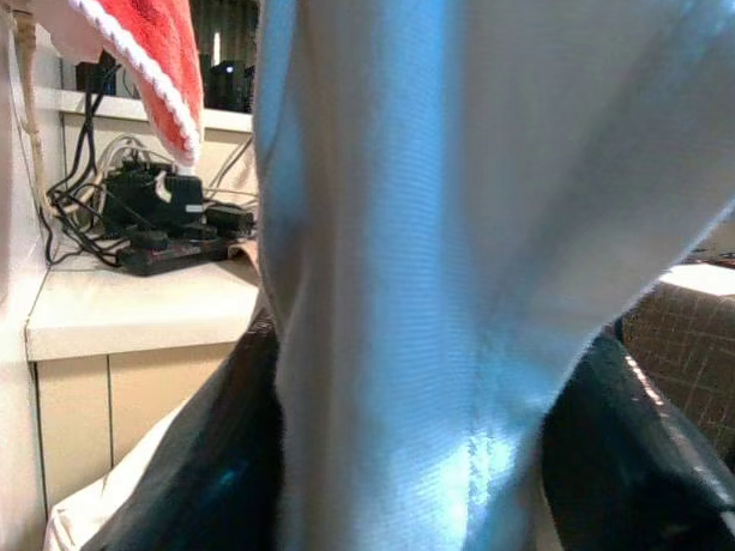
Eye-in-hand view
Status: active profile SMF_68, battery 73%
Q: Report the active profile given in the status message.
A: The active profile is SMF_68.
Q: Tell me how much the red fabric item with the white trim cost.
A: Can't tell from a photo.
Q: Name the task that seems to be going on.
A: Possibly handling pale cloth; it's unclear.
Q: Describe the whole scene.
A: A large, blurry piece of pale blue-grey fabric fills the middle of the view, with dark gripper-like parts on either side near the bottom. Behind it on the left, black electronics and tangled cables sit on a white surface, and a red cloth with white trim hangs above them. A dark, brownish textured object is partly visible on the right.
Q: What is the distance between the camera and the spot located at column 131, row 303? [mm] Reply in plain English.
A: I'd estimate 554mm.
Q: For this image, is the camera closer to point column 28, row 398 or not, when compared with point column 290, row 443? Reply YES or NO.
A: NO
